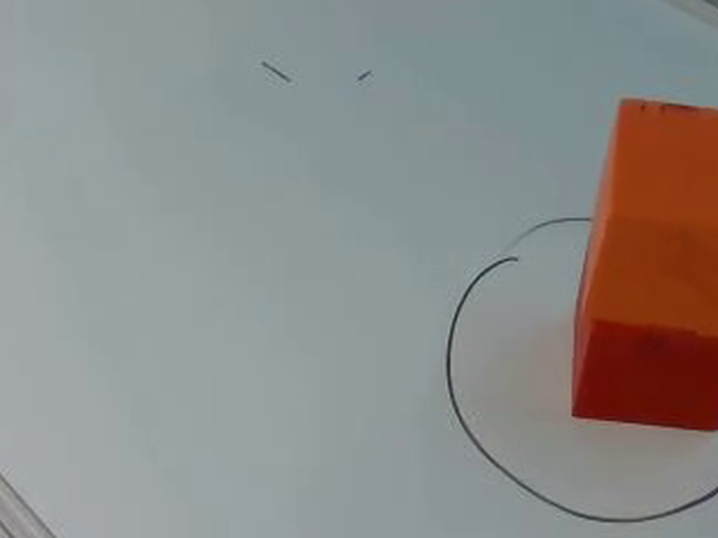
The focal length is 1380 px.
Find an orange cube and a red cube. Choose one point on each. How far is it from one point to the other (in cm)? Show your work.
Orange cube: pixel (687, 217), depth ≈ 40.4 cm
Red cube: pixel (653, 370), depth ≈ 45.5 cm
Difference across the image ≈ 4.7 cm
Depth difference = 45.5 − 40.4 = 5.1 cm
Total distance = √(difference across the image² + depth difference²) = √(4.7² + 5.1²) = 6.9 cm
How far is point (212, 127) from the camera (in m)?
0.586
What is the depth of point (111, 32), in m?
0.630
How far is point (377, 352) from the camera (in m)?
0.502
